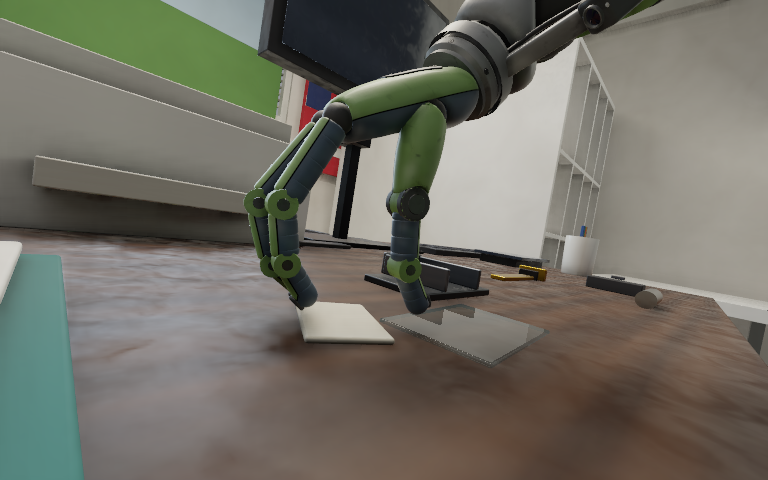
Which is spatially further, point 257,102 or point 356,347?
point 257,102

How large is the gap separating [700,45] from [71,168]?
3.194 m

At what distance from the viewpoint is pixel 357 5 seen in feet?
2.491

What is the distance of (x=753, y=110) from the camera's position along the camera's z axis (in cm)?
192.2

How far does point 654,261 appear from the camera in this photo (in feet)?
7.156

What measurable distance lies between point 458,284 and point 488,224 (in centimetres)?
156.1

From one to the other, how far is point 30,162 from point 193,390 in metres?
0.425

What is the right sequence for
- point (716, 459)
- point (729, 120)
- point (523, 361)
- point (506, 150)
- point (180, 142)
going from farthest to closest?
point (729, 120) > point (506, 150) > point (180, 142) > point (523, 361) > point (716, 459)

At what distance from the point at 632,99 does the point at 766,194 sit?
0.975 meters

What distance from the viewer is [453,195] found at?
6.679 feet

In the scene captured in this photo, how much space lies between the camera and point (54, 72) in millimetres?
357

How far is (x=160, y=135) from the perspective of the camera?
0.432m

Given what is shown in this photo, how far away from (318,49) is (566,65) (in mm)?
1489

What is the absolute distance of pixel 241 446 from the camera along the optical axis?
0.088 m

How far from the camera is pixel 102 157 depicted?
1.294 ft

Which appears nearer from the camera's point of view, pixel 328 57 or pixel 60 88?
pixel 60 88

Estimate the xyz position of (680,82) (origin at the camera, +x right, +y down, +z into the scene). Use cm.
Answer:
(197.5, -104.9, 215.9)

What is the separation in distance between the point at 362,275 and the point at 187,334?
0.842 feet

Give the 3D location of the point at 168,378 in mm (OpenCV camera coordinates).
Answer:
(-76, 49, 115)

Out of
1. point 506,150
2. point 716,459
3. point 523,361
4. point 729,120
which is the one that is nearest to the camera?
point 716,459

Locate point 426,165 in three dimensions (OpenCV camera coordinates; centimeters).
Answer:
(2.5, -4.3, 18.8)

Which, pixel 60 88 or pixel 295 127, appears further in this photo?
pixel 295 127

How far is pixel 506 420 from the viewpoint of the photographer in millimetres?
122
